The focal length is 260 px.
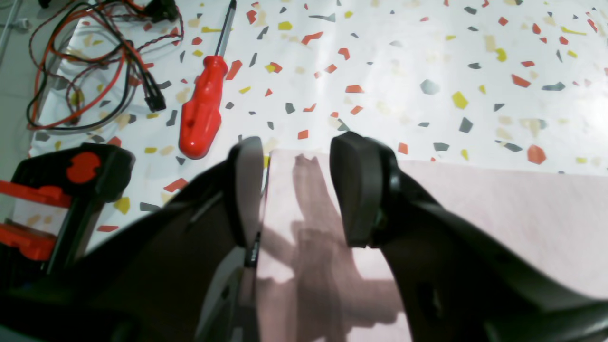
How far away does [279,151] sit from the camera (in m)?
0.190

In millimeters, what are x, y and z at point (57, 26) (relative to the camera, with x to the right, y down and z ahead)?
(-236, -138, 237)

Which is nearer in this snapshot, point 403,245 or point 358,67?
point 403,245

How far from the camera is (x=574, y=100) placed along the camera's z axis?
18.5 centimetres

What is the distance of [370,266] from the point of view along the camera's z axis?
6.34 inches

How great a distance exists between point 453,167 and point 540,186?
54mm

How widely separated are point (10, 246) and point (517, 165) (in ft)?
1.124

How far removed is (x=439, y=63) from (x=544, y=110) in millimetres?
81

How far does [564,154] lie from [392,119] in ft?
0.382

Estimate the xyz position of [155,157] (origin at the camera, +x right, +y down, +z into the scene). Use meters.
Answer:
(-0.117, -0.012, 0.195)

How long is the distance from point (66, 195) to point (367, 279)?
0.203 meters

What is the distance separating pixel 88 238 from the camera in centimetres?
17.4

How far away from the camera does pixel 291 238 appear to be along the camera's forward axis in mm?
171

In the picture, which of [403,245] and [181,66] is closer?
[403,245]

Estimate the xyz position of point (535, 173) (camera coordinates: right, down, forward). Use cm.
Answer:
(15.1, 0.0, 17.0)

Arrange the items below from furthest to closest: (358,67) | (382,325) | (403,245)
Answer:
(358,67)
(382,325)
(403,245)

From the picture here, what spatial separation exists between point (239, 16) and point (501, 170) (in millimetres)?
247

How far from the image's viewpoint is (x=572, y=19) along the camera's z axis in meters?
0.208

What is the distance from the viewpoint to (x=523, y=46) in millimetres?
203

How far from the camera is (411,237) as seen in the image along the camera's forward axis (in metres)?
0.076

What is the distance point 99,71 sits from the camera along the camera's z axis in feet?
0.729

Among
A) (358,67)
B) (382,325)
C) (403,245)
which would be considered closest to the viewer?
(403,245)

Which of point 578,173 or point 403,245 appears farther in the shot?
point 578,173
